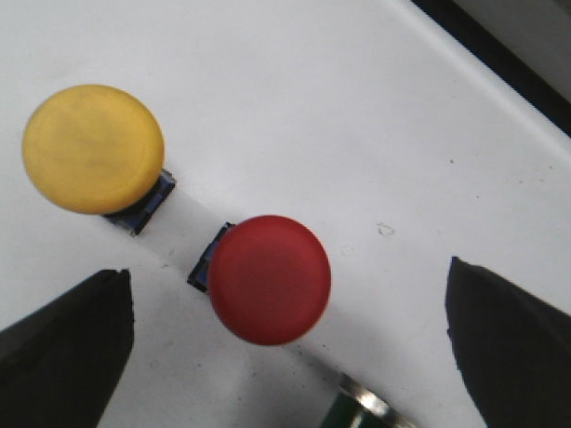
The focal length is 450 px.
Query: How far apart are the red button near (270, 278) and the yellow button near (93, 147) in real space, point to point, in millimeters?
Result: 64
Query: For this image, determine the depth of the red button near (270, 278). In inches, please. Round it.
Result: 5
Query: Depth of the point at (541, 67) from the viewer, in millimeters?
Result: 251
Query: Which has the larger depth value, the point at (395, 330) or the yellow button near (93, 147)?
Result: point at (395, 330)
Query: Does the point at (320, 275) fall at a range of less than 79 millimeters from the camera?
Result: No
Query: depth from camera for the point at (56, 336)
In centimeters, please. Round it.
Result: 7
